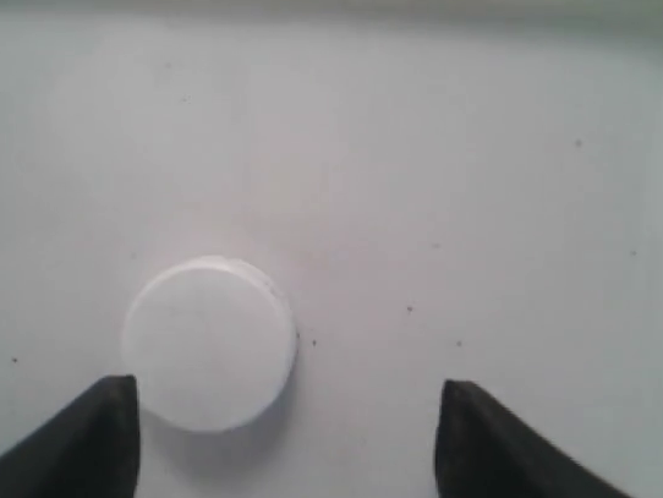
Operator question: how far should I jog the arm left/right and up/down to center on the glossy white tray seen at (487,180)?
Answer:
Right: 1.9 in, then up: 1.5 in
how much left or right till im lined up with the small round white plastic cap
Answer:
Left: 0.8 in
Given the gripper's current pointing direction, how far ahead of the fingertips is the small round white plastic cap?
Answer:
1.4 in
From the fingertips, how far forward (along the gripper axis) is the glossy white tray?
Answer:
2.0 in
